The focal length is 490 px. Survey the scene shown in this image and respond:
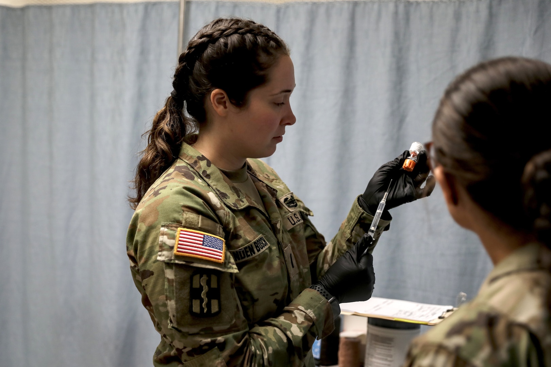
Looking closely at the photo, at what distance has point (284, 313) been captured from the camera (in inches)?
40.1

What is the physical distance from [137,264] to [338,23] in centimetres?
137

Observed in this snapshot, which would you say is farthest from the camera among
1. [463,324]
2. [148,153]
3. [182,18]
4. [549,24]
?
[182,18]

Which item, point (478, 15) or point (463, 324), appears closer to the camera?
point (463, 324)

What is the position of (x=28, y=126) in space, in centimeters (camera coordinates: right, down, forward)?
(-118, -27, 232)

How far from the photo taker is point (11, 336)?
2.35 m

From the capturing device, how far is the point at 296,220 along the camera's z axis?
1.24m

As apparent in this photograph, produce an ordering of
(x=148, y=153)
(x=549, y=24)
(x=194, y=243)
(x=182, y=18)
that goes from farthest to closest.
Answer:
(x=182, y=18), (x=549, y=24), (x=148, y=153), (x=194, y=243)

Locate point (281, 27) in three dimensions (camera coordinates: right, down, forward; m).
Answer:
(0.02, -0.65, 2.03)

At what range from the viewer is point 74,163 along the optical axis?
229cm

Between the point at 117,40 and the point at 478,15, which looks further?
the point at 117,40

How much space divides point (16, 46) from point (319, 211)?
5.40ft

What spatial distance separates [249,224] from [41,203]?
1655 millimetres

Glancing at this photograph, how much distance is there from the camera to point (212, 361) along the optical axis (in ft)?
2.88

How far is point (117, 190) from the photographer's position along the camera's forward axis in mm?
2221

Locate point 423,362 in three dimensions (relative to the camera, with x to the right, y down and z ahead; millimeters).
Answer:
(153, 185, 501)

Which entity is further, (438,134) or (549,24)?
(549,24)

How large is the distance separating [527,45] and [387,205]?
0.96 meters

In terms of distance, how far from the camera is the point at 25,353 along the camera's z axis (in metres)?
2.34

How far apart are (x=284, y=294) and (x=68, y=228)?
158 cm

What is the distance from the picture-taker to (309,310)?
3.35 feet

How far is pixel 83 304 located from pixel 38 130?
0.85 meters

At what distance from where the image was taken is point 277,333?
3.15 feet
